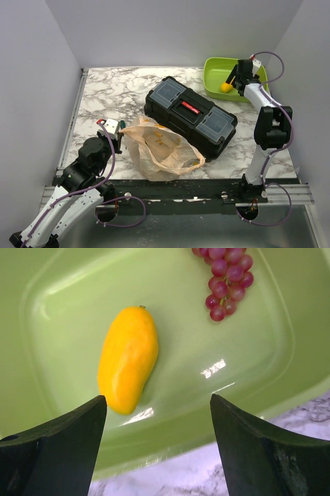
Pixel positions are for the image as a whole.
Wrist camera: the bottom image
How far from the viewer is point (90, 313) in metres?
0.275

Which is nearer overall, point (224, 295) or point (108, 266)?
point (224, 295)

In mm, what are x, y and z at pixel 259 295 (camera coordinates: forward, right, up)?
(246, 114, 94)

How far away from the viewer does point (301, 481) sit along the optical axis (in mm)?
54

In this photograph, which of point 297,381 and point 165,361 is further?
point 165,361

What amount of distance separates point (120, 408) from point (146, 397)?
0.161 feet

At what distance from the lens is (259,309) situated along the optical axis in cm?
24.5

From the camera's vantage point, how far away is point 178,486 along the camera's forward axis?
0.251m

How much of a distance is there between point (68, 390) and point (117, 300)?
0.453 feet

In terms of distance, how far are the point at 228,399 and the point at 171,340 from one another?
99 mm

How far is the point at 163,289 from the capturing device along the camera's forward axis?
0.264 meters

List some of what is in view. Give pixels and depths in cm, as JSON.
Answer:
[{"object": "green tub", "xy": [206, 419], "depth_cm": 21.4}, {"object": "yellow fake fruit", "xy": [128, 366], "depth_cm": 21.1}]

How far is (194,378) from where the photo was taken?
251 mm

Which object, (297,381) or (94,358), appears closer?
(297,381)

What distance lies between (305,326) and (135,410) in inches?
8.40

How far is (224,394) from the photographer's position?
243 mm

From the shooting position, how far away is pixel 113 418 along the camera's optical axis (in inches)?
10.33

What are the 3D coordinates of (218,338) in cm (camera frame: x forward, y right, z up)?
(25.0, 6.4, 4.3)
